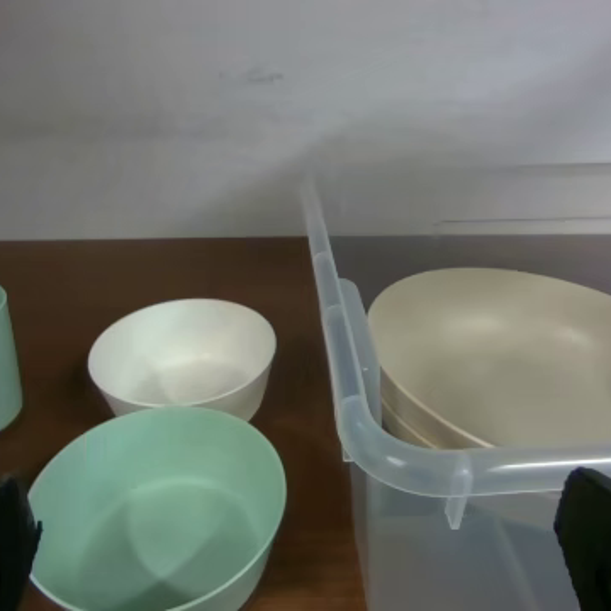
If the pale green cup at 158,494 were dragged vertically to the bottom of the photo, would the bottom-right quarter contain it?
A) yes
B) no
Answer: B
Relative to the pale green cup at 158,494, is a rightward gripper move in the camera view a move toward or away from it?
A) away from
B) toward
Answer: A
